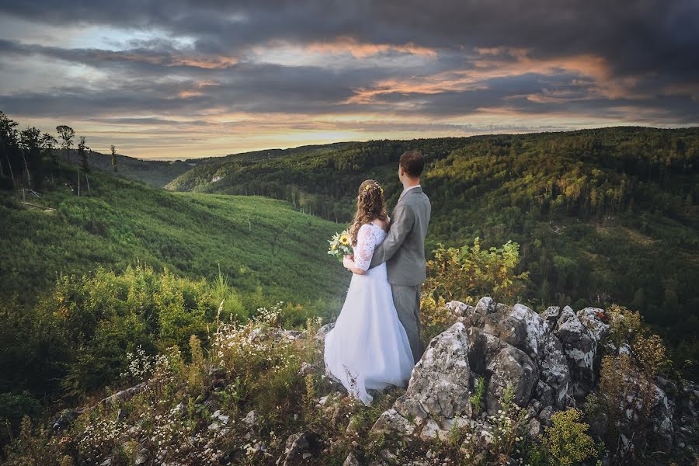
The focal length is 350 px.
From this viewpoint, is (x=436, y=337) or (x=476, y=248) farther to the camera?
(x=476, y=248)

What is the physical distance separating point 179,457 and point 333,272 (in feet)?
154

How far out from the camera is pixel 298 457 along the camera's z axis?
3.98 metres

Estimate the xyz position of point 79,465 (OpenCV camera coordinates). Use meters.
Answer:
(-3.42, 2.94, 4.44)

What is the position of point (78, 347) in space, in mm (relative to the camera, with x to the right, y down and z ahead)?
(-5549, 2349, 7188)

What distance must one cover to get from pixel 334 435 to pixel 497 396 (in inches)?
78.1

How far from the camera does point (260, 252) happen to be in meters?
46.9

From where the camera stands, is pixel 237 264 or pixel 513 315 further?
pixel 237 264

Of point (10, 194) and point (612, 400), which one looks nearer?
point (612, 400)

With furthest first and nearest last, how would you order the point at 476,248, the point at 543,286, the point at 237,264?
1. the point at 543,286
2. the point at 237,264
3. the point at 476,248

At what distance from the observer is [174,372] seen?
6.22 metres

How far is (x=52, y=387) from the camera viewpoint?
6.84m

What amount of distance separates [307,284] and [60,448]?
120 ft

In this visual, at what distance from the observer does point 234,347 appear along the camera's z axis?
19.6 ft

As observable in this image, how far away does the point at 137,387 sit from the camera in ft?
19.9

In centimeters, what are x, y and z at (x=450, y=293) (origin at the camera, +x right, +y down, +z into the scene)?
(242, 145, 845)

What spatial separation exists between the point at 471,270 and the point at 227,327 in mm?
5736

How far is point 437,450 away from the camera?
3684mm

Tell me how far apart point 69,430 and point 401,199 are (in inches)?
239

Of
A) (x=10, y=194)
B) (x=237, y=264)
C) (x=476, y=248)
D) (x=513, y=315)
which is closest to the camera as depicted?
(x=513, y=315)

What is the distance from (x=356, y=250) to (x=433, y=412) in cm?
217

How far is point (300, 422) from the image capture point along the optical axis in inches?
179

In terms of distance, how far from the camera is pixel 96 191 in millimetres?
35656
